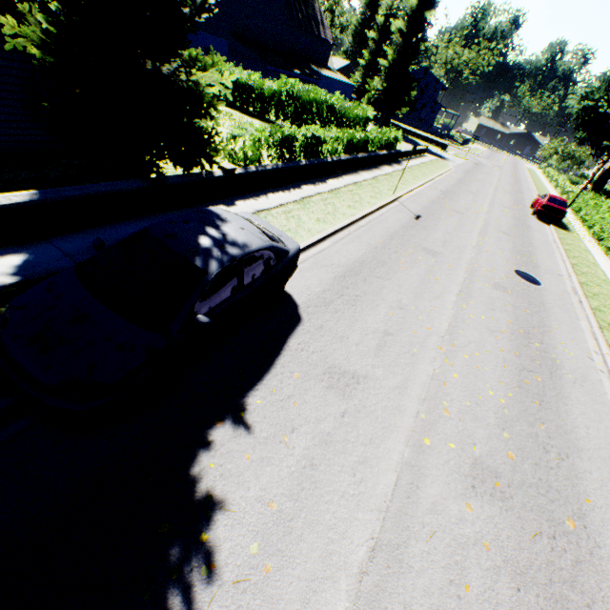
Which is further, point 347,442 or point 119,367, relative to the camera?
point 347,442

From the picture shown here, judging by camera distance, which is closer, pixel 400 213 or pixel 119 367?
pixel 119 367

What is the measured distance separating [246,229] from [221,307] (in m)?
1.56

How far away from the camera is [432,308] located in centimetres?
834

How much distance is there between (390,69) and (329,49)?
29.5 feet

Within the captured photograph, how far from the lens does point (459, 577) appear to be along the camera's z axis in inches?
143

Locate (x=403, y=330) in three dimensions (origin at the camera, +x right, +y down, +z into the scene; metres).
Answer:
(2.32, 0.59, 7.17)

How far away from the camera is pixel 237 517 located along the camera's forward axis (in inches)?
137

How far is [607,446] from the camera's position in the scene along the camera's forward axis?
6117 mm

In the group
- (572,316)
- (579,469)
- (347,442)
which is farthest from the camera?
(572,316)

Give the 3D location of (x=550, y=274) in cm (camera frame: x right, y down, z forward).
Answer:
(1089, -133, 1353)

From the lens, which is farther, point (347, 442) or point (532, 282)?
point (532, 282)

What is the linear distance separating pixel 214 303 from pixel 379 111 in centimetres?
4852

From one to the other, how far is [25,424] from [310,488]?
3521mm

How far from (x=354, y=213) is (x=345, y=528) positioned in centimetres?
1071

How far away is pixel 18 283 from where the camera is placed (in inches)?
196

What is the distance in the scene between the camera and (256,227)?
5.64 m

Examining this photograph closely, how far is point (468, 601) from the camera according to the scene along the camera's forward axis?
3479 millimetres

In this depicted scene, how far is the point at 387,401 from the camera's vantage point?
5.38 metres

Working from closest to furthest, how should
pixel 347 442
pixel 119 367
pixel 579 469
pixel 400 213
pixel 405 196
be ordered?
pixel 119 367 → pixel 347 442 → pixel 579 469 → pixel 400 213 → pixel 405 196

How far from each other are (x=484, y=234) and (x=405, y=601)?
16.1 m

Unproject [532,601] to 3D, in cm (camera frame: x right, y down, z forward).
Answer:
(273, 356, 366)

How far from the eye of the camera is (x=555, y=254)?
1644 centimetres
